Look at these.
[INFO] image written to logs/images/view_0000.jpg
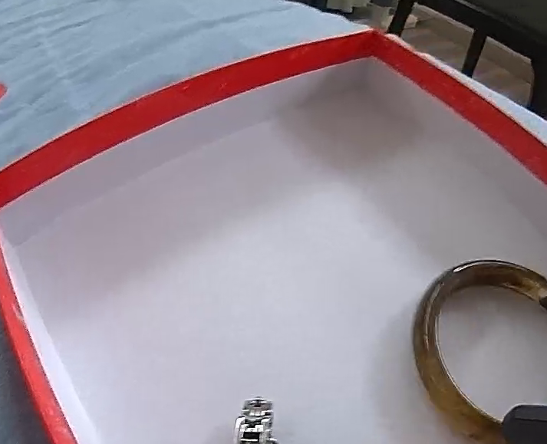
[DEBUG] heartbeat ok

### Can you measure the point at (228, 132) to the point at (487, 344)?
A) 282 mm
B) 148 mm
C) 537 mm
B

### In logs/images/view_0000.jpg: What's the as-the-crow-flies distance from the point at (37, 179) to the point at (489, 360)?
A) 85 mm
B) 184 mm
B

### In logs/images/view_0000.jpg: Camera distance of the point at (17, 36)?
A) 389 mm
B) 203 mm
A

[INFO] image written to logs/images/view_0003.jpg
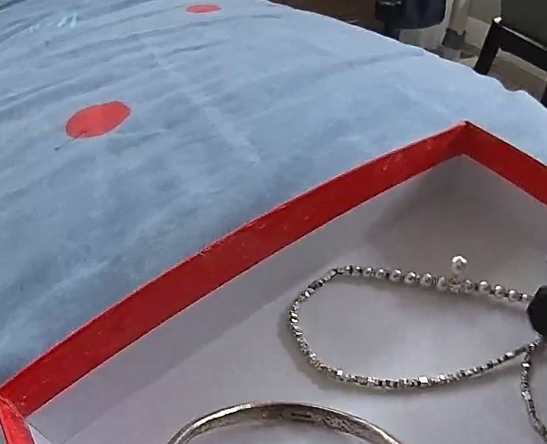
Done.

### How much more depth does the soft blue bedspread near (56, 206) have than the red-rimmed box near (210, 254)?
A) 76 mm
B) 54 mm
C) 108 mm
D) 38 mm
A

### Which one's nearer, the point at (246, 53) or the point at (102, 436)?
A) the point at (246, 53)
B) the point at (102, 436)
B

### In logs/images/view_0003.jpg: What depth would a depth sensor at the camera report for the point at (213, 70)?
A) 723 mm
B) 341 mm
B

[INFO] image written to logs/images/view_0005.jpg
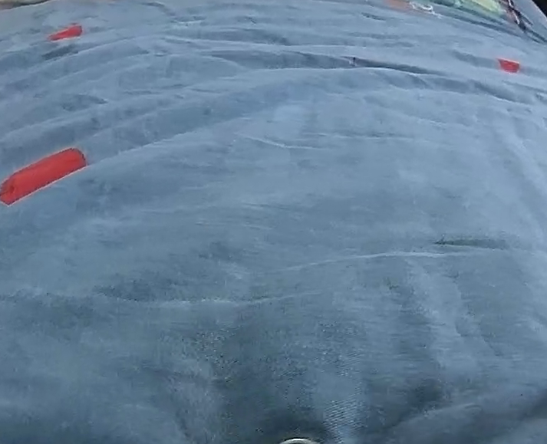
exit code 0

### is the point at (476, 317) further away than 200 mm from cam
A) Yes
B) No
B

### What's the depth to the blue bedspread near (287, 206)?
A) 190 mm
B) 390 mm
A

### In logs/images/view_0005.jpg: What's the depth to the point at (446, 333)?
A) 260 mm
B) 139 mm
B

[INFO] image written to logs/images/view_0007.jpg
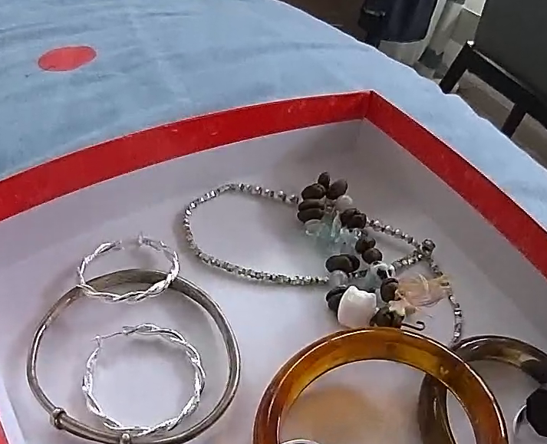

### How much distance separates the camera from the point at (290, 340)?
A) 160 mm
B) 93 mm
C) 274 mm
A

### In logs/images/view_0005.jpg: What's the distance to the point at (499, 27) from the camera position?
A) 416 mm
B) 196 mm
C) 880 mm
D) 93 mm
C

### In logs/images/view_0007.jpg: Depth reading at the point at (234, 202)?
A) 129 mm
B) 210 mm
B

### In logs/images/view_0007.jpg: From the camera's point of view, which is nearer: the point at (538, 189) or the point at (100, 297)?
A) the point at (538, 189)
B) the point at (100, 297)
B

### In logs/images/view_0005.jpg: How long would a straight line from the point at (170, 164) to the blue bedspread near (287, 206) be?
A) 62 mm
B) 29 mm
A

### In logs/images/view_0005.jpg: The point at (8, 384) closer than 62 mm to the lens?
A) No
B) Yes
A

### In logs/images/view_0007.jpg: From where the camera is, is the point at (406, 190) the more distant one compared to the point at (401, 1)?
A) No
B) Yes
A

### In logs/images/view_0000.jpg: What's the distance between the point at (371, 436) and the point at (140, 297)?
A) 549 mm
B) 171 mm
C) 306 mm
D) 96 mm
D

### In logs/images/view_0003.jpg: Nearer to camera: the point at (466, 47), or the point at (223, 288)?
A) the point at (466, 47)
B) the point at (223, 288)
B

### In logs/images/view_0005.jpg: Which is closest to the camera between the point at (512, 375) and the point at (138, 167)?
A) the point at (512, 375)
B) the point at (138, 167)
A

